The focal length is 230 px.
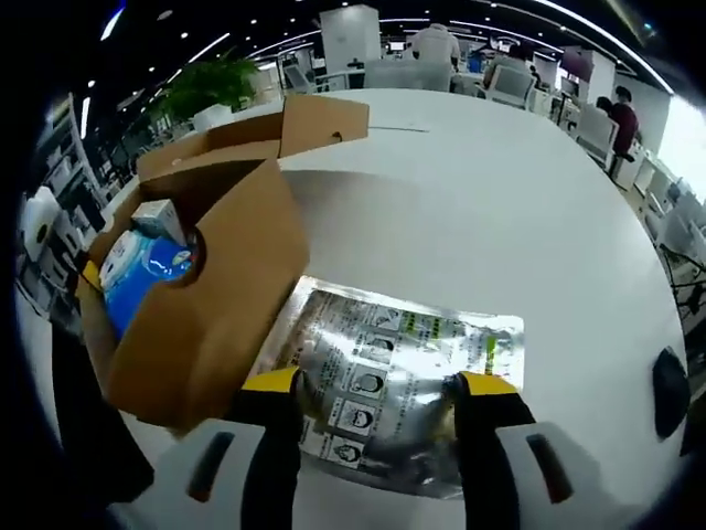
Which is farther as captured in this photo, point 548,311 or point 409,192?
point 409,192

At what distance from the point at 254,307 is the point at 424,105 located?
25.61 inches

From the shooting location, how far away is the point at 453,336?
0.136m

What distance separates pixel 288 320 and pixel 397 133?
0.359 meters

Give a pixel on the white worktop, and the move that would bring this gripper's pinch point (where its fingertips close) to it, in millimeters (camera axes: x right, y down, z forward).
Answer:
[485, 221], offset (99, -102, 71)

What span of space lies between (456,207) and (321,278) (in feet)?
0.479

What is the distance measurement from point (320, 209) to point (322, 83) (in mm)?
4066

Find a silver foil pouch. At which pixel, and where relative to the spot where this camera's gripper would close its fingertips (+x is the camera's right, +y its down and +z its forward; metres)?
[403,370], offset (0.008, 0.002, -0.004)

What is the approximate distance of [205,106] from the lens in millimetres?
454

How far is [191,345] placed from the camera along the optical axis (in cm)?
8.2

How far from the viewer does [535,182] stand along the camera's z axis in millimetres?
245

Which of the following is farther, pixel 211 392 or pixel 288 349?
pixel 288 349

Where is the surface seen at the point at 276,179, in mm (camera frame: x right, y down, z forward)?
(-54, -53, 120)

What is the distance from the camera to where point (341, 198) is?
0.777 ft

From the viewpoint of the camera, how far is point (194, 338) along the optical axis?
3.32 inches

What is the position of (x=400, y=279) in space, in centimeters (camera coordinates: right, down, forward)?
(2.3, 0.7, 16.7)

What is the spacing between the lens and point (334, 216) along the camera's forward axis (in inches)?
8.55

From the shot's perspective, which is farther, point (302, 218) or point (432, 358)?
point (302, 218)

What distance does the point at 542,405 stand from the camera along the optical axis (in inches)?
3.83

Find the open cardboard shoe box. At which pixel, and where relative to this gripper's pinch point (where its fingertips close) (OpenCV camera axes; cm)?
[210,287], offset (-8.7, -4.7, -3.6)

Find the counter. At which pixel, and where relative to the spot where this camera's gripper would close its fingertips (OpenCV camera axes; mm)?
(530, 221), offset (155, -106, 69)
